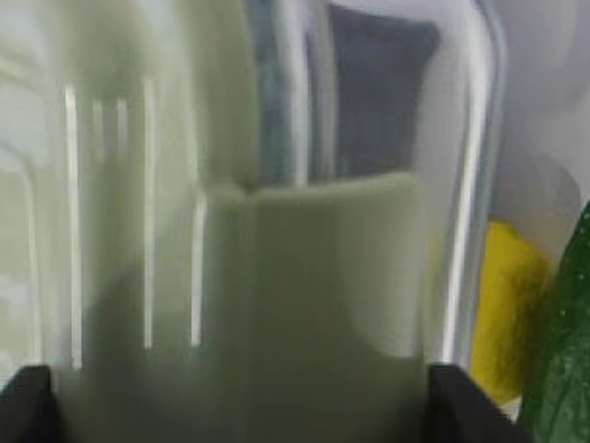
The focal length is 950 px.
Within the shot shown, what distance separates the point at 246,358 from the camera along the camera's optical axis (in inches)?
3.56

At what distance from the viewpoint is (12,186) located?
0.121 m

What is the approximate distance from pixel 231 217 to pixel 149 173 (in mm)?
11

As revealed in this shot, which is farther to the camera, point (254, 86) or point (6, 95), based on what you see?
point (6, 95)

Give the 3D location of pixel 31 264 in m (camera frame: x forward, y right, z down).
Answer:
(0.119, -0.033, 0.005)

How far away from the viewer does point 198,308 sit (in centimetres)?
9.0

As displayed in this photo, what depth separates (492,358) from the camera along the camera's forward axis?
1.028ft

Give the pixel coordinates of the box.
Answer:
(180, 190)

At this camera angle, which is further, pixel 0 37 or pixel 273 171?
pixel 0 37

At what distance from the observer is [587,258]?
0.276 meters

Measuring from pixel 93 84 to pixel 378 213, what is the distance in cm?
3.1

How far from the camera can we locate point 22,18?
10.3cm

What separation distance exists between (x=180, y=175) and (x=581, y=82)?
0.263 metres

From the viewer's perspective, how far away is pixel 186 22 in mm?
87

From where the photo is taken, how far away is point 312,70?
0.089 metres

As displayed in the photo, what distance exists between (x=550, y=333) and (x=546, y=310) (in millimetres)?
27

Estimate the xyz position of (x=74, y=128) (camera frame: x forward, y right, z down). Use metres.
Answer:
(0.094, -0.022, -0.009)
